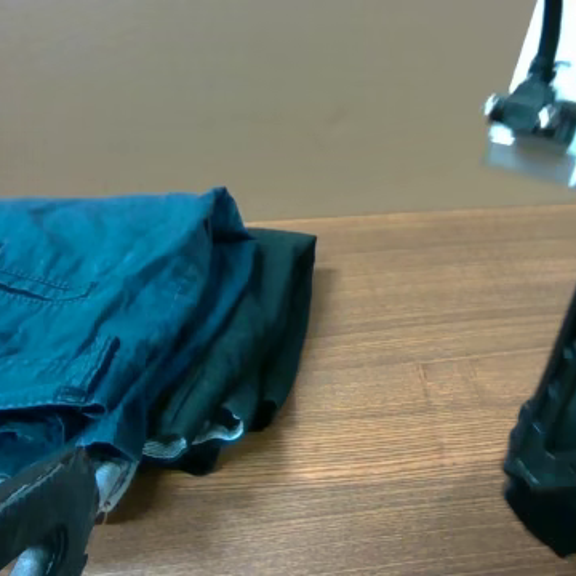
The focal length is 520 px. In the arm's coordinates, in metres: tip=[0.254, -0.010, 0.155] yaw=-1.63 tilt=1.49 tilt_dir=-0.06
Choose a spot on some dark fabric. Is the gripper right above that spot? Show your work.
Dark fabric: at (224, 402)
Spot straight below the gripper: below the picture
Offset right in the picture ≈ -0.072 m
Offset up in the picture ≈ 0.146 m
Picture right, in the arm's axes = (cos(yaw), sin(yaw)) = (cos(-1.63), sin(-1.63)) = (-0.059, -0.998)
Picture up, in the arm's axes = (-sin(yaw), cos(yaw)) = (0.998, -0.059)
Move = offset right · picture right + offset up · picture up = -0.072 · (-0.059, -0.998) + 0.146 · (0.998, -0.059) = (0.150, 0.063) m
Target = tip + move = (0.254, -0.010) + (0.150, 0.063) = (0.404, 0.053) m
Distance to move = √(0.150² + 0.063²) = 0.163 m
Lined up (within 0.02 m)? 0.163 ≥ 0.02, so no
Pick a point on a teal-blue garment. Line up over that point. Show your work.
Teal-blue garment: at (32, 309)
Spot straight below the gripper: below the picture
Offset right in the picture ≈ -0.179 m
Offset up in the picture ≈ 0.175 m
Picture right, in the arm's axes = (cos(yaw), sin(yaw)) = (cos(-1.63), sin(-1.63)) = (-0.059, -0.998)
Picture up, in the arm's axes = (-sin(yaw), cos(yaw)) = (0.998, -0.059)
Move = offset right · picture right + offset up · picture up = -0.179 · (-0.059, -0.998) + 0.175 · (0.998, -0.059) = (0.185, 0.168) m
Target = tip + move = (0.254, -0.010) + (0.185, 0.168) = (0.439, 0.158) m
Distance to move = √(0.185² + 0.168²) = 0.250 m
Already lined up (within 0.02 m)? 0.250 ≥ 0.02, so no
